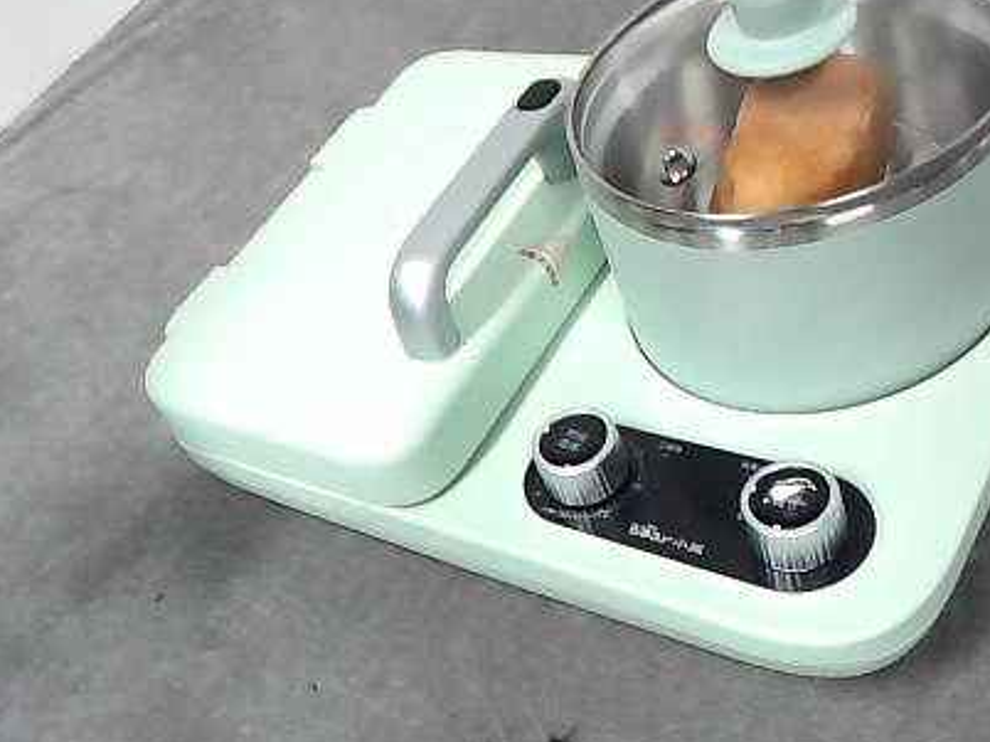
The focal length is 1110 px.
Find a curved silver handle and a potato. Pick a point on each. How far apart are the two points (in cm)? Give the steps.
Curved silver handle: pixel (427, 260), depth ≈ 42.3 cm
Potato: pixel (808, 139), depth ≈ 37.4 cm
Offset across the image ≈ 13.5 cm
Depth offset = 42.3 − 37.4 = 4.9 cm
Distance = √(offset across the image² + depth offset²) = √(13.5² + 4.9²) = 14.4 cm
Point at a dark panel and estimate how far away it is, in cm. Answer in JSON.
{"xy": [700, 509], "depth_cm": 39.7}
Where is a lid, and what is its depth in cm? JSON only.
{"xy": [799, 85], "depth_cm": 38.0}
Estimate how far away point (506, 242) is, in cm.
45.2
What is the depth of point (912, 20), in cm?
39.7
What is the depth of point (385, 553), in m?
0.504
